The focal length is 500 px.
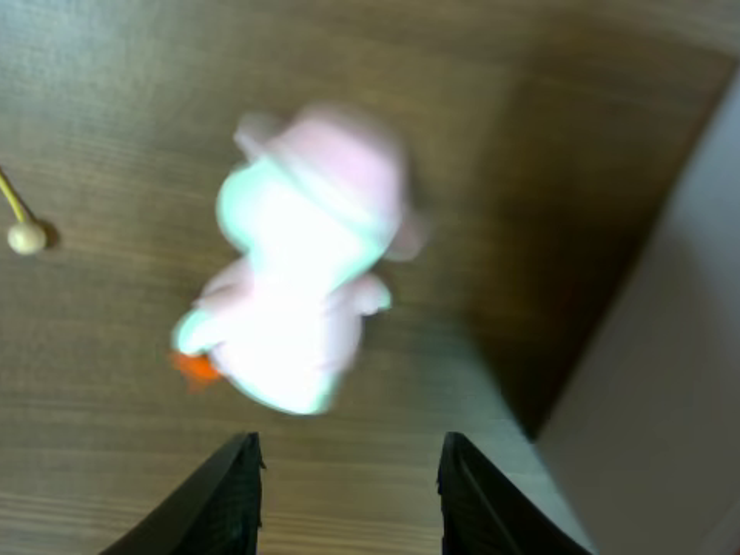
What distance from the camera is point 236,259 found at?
191mm

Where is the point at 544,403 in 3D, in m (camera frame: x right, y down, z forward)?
(0.084, 0.061, 0.243)

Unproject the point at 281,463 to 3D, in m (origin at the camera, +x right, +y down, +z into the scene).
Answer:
(-0.042, 0.088, 0.236)

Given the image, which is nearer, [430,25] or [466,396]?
[430,25]

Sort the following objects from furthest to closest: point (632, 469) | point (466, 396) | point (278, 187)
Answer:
point (466, 396) > point (632, 469) > point (278, 187)

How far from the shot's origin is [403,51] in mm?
170

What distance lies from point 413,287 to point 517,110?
0.078 m

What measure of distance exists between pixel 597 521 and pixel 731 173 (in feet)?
0.459

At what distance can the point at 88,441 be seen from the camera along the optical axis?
21.6 centimetres

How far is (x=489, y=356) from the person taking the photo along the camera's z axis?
227 mm

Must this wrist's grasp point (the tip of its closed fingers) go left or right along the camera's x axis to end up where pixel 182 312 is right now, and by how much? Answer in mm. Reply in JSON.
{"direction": "left", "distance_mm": 71}

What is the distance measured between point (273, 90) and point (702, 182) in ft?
0.531

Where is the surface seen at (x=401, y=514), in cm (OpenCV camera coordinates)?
(1.6, 12.4, 26.2)

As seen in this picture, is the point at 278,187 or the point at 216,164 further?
the point at 216,164

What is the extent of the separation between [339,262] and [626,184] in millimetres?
134

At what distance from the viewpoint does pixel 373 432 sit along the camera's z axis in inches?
9.29

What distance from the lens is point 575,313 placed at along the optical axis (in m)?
0.224

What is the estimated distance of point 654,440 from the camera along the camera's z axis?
0.184m

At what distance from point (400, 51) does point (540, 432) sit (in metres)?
0.187

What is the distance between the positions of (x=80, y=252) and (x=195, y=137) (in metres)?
0.061

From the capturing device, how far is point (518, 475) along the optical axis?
0.858 ft

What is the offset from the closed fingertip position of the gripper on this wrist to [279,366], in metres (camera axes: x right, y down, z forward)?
(-0.022, -0.008, 0.048)

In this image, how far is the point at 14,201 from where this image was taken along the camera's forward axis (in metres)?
0.169

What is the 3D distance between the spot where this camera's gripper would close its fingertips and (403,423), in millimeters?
147

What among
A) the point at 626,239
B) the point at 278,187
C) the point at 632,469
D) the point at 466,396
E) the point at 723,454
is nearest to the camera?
the point at 278,187

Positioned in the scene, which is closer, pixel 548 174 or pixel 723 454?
pixel 723 454

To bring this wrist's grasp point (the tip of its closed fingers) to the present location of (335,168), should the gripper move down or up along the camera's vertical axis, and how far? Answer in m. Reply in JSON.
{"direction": "up", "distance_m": 0.062}
